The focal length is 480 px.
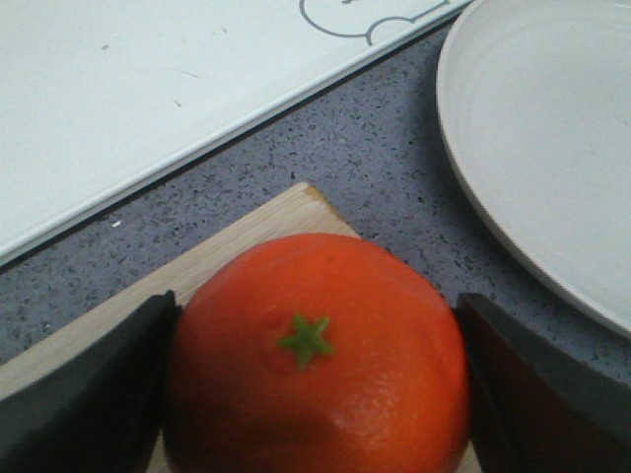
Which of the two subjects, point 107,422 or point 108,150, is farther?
point 108,150

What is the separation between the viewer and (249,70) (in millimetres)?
220

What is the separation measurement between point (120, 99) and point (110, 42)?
0.04 m

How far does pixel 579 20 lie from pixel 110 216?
0.771 ft

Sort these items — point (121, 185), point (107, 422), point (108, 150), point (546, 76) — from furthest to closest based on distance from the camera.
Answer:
point (546, 76) → point (108, 150) → point (121, 185) → point (107, 422)

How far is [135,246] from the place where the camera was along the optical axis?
17.3 cm

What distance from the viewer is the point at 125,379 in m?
0.08

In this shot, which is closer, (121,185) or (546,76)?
(121,185)

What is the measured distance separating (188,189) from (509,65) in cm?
15.7

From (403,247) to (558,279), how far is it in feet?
0.18

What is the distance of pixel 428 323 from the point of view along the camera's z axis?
0.10 meters

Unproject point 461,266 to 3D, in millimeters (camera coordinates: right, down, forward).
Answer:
(54, 19, 180)

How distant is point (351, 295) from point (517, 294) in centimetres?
10.6

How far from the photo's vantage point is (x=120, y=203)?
7.17 inches

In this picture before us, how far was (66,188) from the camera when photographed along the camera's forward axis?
180 mm

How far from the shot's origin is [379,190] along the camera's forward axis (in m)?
0.20

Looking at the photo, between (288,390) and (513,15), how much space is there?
21.6 cm

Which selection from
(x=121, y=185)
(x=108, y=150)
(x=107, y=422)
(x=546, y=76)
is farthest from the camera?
(x=546, y=76)

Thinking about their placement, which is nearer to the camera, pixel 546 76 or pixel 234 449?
pixel 234 449

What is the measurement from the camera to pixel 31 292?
0.16m

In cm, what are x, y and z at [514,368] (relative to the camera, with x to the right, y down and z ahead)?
(3.5, 2.7, 8.7)

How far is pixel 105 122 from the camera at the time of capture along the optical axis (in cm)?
19.9

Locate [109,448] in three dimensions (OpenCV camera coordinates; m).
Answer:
(-0.034, 0.039, 0.080)
